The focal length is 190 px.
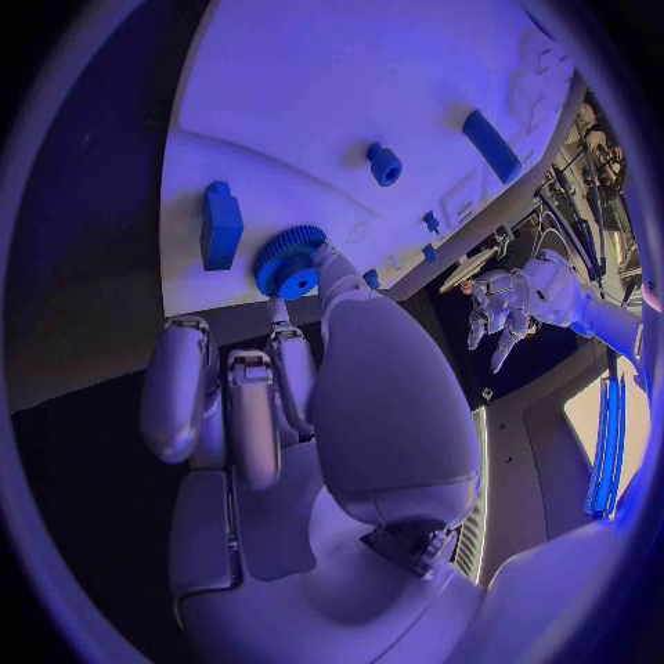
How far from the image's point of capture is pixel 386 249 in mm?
212

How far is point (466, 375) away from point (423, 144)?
2903mm

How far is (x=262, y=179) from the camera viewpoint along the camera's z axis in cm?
7.3

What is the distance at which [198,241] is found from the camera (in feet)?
0.271

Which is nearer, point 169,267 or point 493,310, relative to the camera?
point 169,267

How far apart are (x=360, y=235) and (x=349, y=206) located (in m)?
0.044

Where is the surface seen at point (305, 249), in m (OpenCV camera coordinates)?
(-0.015, -0.044, 0.120)

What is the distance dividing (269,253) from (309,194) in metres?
0.039

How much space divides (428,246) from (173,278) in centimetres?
32.7

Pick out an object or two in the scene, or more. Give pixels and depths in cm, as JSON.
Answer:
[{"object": "blue block", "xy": [220, 226], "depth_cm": 5.6}]

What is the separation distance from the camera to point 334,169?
0.077 meters

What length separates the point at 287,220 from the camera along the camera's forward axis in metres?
0.105

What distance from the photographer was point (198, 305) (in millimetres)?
127

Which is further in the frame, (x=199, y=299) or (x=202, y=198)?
(x=199, y=299)

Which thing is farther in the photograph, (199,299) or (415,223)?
(415,223)

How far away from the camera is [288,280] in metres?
0.121

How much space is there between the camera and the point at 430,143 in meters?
0.079

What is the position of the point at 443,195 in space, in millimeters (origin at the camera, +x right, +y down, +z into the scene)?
(124, -116, 157)
